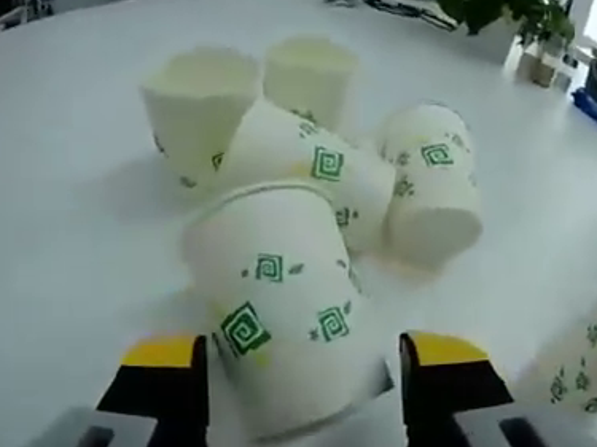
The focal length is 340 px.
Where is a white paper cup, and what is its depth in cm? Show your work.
Location: (274, 147)
Edge pixels: (233, 140), (385, 209)
Size in the image = √((385 - 233)² + (209 - 140)²) = 167 px
Real size ≈ 8.2 cm
Distance from the camera = focal length · real size / size in the image = 340 · 8.2 / 167 = 16.7 cm
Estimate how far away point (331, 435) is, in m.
0.114
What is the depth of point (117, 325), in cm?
13.9
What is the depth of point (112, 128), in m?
0.267
